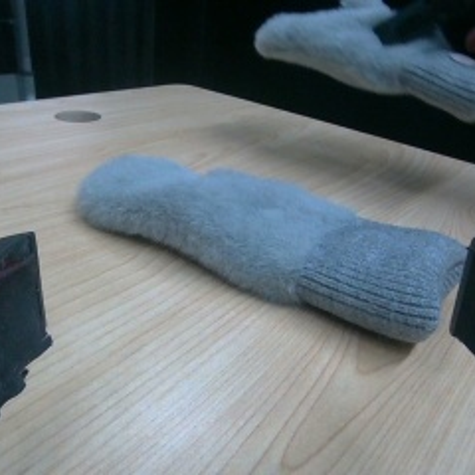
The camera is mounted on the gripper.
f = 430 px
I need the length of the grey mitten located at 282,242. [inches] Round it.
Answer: 8
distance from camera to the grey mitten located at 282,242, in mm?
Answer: 214
